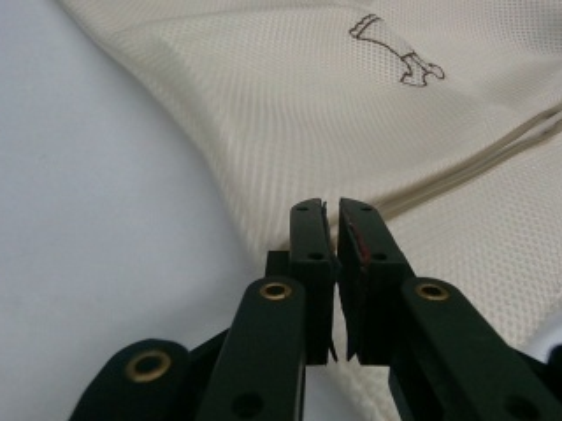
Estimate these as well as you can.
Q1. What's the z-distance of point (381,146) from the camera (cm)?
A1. 22.1 centimeters

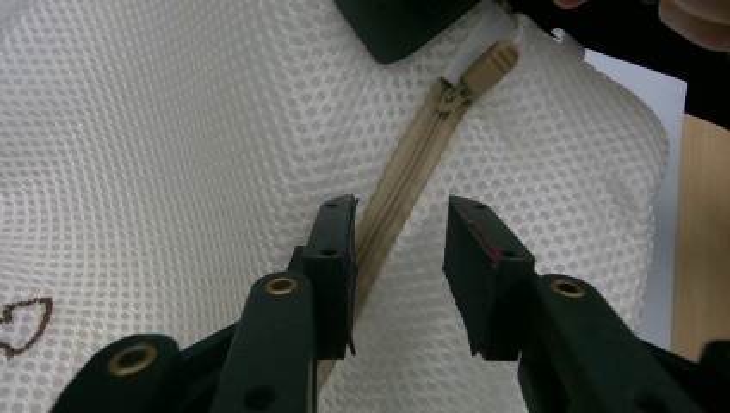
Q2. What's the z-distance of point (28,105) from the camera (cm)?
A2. 15.3 centimeters

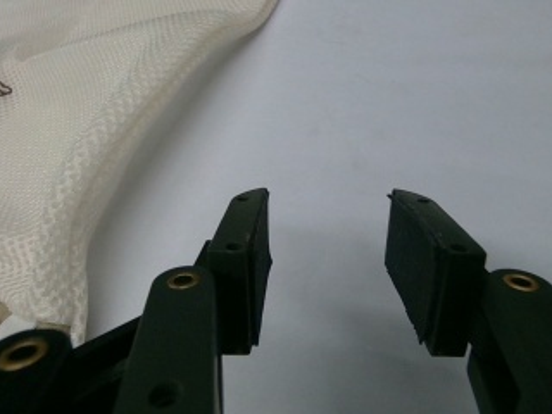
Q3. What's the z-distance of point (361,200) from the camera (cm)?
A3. 15.8 centimeters

